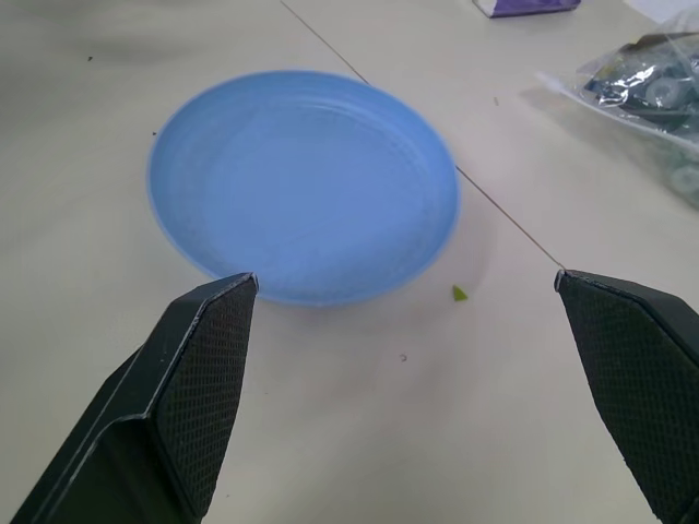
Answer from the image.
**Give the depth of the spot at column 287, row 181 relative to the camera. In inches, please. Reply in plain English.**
12.2 in.

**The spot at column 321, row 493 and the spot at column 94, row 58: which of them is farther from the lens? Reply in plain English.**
The spot at column 94, row 58, I'd say.

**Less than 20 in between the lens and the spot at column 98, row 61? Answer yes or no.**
Yes.

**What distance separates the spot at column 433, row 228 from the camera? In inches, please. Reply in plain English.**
The camera is 11.5 in from the spot at column 433, row 228.

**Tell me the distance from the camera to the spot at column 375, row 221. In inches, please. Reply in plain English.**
It's about 11.8 in away.

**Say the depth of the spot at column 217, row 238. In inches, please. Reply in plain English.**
10.4 in, roughly.

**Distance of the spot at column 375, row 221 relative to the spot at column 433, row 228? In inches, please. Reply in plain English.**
Around 1.6 in, point to point.

